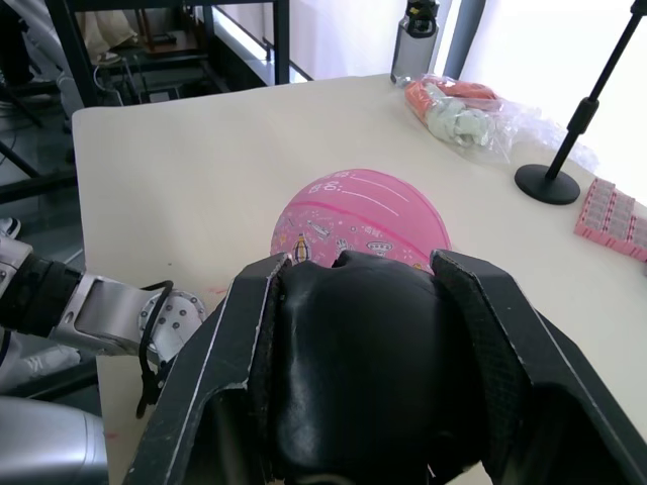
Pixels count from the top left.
How far away does the rounded black handle near column 369, row 375 sit from the point where this was shot?
Answer: It's about 6.4 cm away.
Say whether pixel column 475, row 119 sits closer to the lens than pixel column 63, row 295 does. Write 1 for yes and 0 for no.
Answer: 0
For the log: distance between pixel column 471, row 305 and the rounded black handle near column 369, row 375?
Answer: About 2.3 cm apart.
Need depth of pixel column 517, row 325 from the camera.
Answer: The camera is 6.2 cm from pixel column 517, row 325.
